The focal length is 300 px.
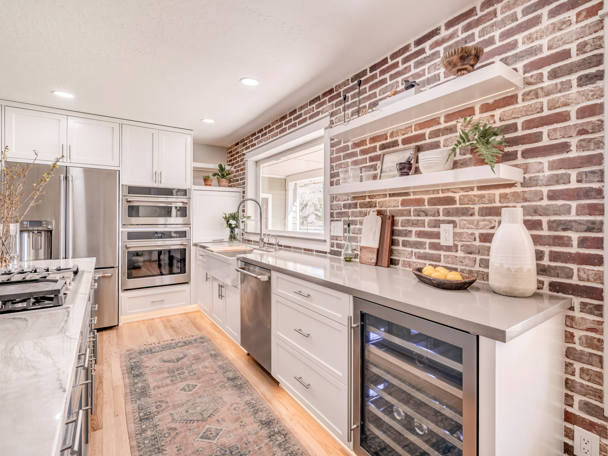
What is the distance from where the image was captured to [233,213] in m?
4.25

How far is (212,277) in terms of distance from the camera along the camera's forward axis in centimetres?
353

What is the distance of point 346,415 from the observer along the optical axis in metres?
1.54

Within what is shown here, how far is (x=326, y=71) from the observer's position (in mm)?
2392

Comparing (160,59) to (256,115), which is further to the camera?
(256,115)

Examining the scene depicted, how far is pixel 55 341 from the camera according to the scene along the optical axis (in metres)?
0.82

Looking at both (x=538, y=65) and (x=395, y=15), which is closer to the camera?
(x=538, y=65)

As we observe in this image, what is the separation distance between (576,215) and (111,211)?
158 inches

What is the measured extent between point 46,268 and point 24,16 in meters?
1.48

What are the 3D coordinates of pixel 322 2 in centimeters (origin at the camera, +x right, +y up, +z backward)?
(10, 122, -165)

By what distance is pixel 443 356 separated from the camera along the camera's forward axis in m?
1.13

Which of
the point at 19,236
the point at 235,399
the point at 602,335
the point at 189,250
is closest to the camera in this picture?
the point at 602,335

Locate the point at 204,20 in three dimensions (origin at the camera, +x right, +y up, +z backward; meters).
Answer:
(-0.59, 1.24, -1.81)

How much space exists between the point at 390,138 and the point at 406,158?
0.24 m

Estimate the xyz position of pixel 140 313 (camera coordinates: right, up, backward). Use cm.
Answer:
(-201, -104, -374)

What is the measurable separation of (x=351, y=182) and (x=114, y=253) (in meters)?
2.90

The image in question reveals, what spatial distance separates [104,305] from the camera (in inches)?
136

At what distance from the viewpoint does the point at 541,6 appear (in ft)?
4.55

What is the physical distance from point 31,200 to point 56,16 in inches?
83.3

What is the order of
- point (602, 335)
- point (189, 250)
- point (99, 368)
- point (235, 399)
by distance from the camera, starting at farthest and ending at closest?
point (189, 250)
point (99, 368)
point (235, 399)
point (602, 335)

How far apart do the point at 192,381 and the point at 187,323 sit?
142 cm

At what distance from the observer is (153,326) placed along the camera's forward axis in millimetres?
3570

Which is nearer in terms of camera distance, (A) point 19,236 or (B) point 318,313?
(B) point 318,313
